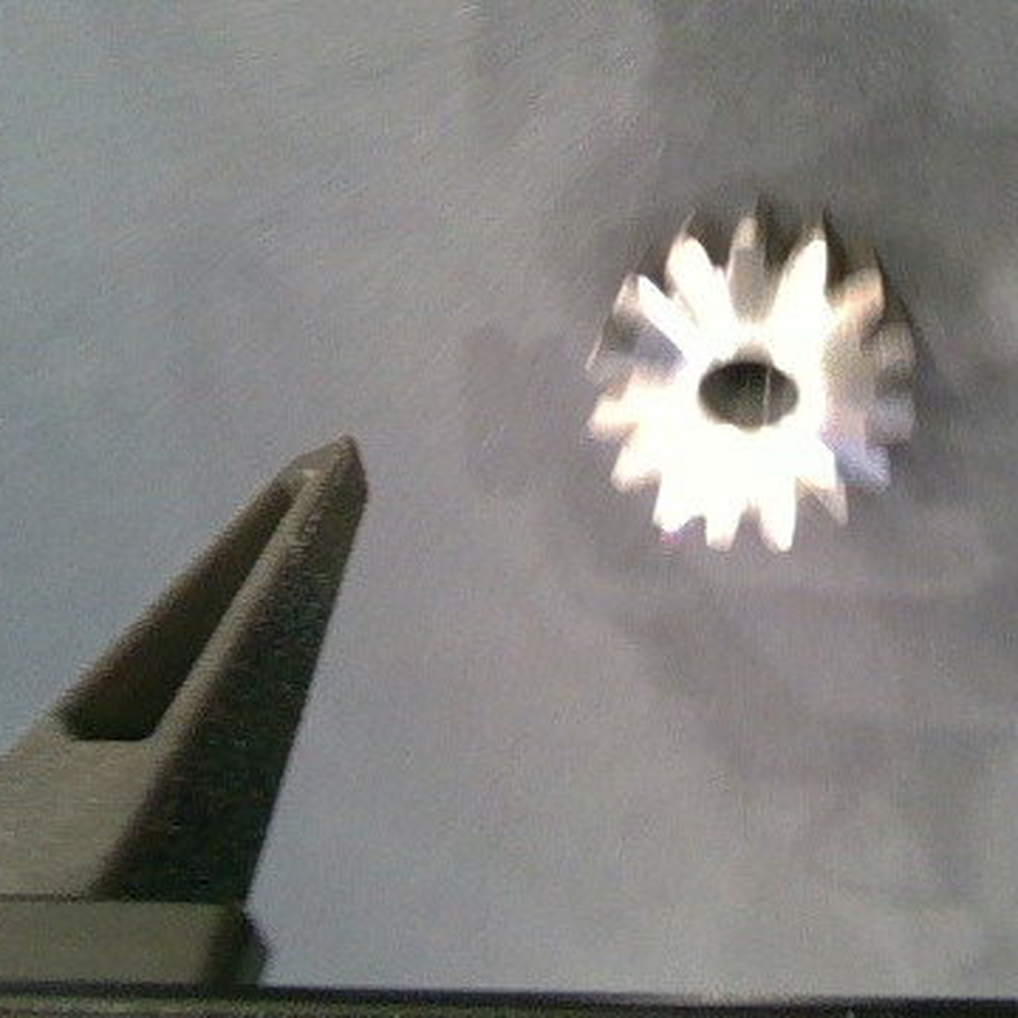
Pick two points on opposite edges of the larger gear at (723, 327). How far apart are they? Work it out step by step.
True span: about 4.6 cm
Edges: (678, 233), (802, 494)
Span in pixels = sqrt((802 - 678)^2 + (494 - 233)^2) = 289 px
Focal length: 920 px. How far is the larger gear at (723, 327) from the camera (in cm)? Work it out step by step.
Depth = focal length * true span / span in pixels = 920 * 4.6 / 289 = 14.6 cm
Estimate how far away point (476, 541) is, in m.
0.204
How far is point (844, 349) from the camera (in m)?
0.138
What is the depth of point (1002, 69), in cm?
14.4
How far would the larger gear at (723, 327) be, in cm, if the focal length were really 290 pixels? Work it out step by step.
Depth = focal length * true span / span in pixels = 290 * 4.6 / 289 = 4.6 cm
